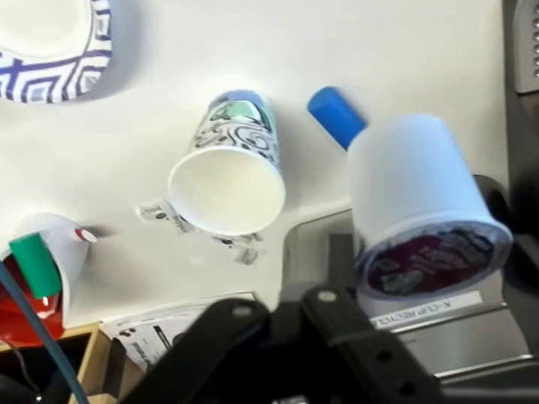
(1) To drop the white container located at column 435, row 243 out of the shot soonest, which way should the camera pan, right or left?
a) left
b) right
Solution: a)
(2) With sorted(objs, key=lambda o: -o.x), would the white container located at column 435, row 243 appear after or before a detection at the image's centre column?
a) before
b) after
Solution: a)
